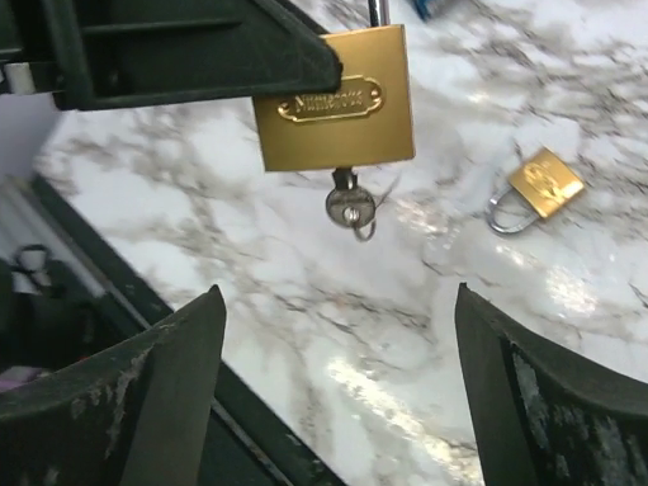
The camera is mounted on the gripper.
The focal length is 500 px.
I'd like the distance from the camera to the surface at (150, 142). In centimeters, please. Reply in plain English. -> The distance from the camera to the surface at (150, 142) is 52.5 cm.
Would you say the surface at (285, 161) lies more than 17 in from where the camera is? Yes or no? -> no
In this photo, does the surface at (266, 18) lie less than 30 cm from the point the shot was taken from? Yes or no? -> yes
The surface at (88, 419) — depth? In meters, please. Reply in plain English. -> The surface at (88, 419) is at a depth of 0.078 m.
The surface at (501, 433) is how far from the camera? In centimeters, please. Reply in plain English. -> The estimated depth of the surface at (501, 433) from the camera is 10.2 cm.
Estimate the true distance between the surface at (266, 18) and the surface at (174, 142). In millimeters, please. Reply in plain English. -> In the real scene, the surface at (266, 18) and the surface at (174, 142) are separated by 371 mm, point to point.
